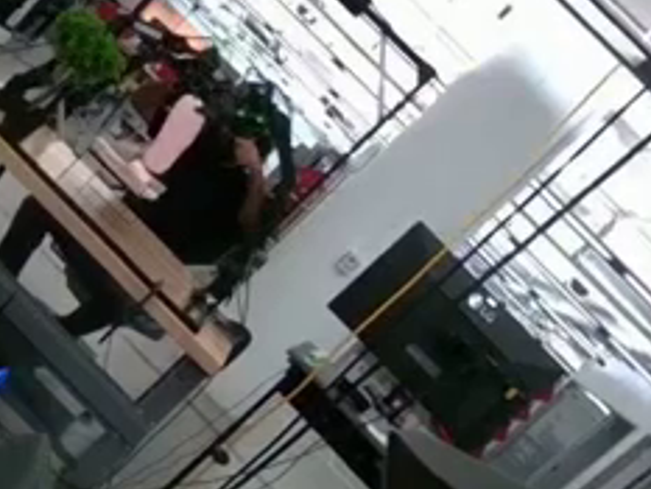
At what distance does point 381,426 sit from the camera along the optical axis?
8.683ft

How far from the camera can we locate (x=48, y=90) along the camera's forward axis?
260.9cm

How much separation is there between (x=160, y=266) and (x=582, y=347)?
2598mm

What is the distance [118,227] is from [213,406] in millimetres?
731

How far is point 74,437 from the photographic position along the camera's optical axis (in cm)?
264.7

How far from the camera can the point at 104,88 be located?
2613 millimetres

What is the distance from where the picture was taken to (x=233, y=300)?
290.2cm

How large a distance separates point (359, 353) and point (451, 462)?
2588 millimetres

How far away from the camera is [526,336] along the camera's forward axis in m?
2.684

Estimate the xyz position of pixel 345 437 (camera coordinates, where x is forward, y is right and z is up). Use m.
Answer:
(2.629, 0.049, -0.556)

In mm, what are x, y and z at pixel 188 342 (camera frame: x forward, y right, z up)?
(2424, -374, -266)

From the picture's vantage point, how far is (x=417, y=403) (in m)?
2.643

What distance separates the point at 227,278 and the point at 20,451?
110.08 inches

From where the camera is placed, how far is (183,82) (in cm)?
278.3

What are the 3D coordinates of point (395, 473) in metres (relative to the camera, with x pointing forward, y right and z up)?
(0.103, 0.007, -0.026)

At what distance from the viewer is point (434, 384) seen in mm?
2634
